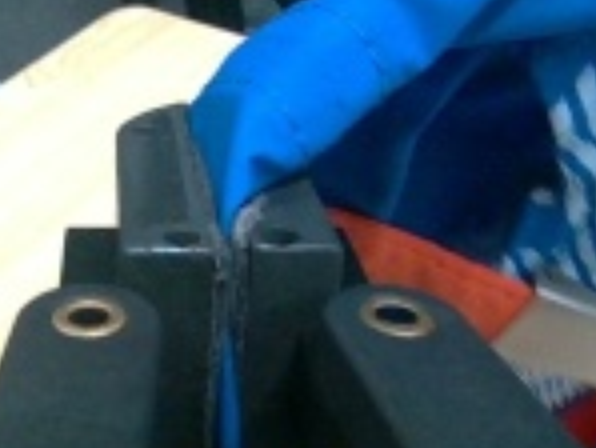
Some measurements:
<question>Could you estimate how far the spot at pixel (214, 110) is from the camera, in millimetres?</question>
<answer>98</answer>
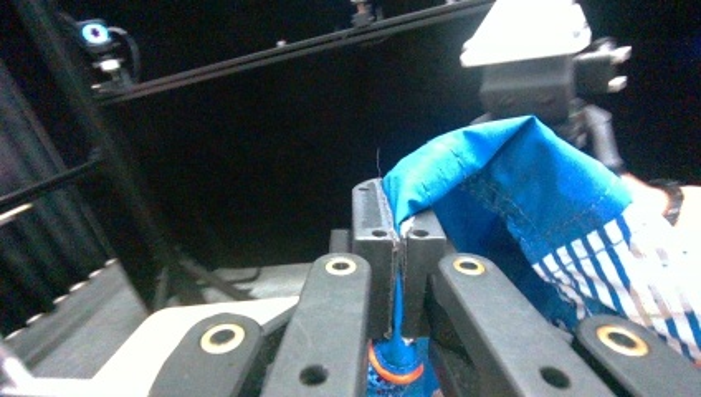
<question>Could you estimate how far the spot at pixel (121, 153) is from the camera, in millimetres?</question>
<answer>1272</answer>
